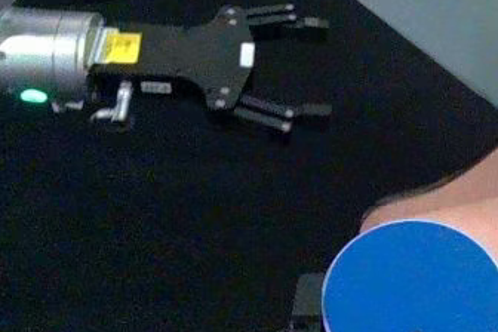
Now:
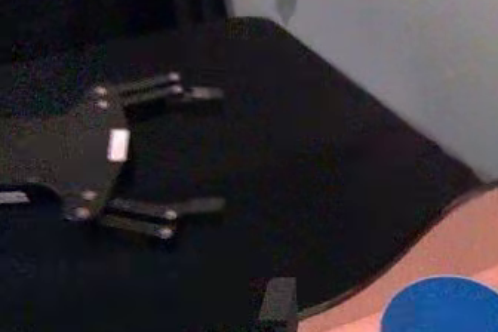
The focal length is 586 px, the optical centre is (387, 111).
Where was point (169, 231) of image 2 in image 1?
[288, 127]
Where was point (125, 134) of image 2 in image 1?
[252, 47]
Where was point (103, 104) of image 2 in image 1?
[233, 22]
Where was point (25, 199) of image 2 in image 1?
[170, 90]
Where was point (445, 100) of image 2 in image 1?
out of view
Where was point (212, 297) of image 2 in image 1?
[297, 205]
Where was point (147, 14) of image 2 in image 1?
out of view
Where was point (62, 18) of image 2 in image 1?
out of view
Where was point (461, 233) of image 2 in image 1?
out of view
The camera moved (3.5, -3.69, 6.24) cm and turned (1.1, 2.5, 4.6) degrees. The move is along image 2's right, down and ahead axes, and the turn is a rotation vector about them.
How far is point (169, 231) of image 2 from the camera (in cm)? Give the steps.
Same point in image 1: (288, 127)
Lens distortion: small
Corrected for the turn = (288, 127) rotated by (-1.1, -2.5, -4.6) degrees = (263, 147)
Parallax in x = 263 - 169 = 94 px
Pixels from centre = 263 - 387 = -124 px
Depth = (focal length * move right - pixels from centre * move ahead) / parallax = (586 * 3.5 - (-124) * 6.24) / 94 = (2051 - (-773.76)) / 94 = 2824.76 / 94 = 30.1 cm
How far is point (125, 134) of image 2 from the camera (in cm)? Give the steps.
Same point in image 1: (252, 47)
Lens distortion: small
Corrected for the turn = (252, 47) rotated by (-1.1, -2.5, -4.6) degrees = (221, 70)
Parallax in x = 221 - 125 = 96 px
Pixels from centre = 221 - 387 = -166 px
Depth = (focal length * move right - pixels from centre * move ahead) / parallax = (586 * 3.5 - (-166) * 6.24) / 96 = (2051 - (-1035.84)) / 96 = 3086.84 / 96 = 32.2 cm
